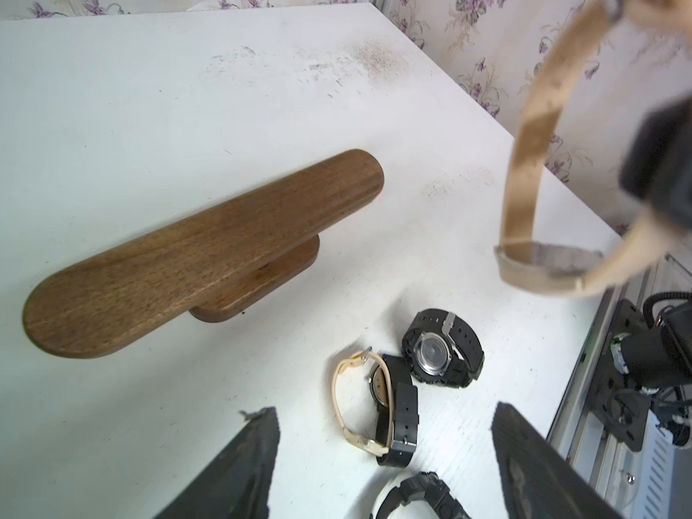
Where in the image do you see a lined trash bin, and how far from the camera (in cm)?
Not in view.

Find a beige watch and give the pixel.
(526, 179)

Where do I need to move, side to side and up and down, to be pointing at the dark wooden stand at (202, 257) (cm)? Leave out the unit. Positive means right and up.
[-11.9, 0.3]

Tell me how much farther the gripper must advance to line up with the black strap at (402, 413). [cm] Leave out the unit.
9.2

